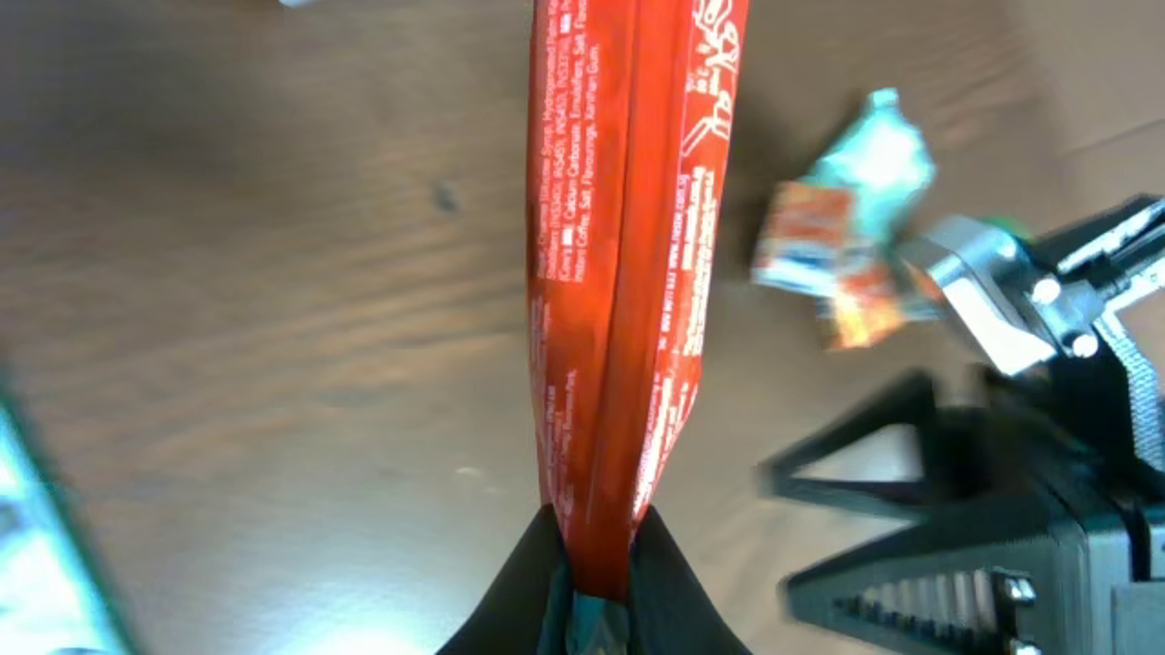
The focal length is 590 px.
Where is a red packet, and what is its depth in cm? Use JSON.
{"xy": [632, 57], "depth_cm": 7.0}
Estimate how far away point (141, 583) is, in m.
0.231
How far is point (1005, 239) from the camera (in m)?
0.172
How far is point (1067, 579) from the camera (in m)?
0.150
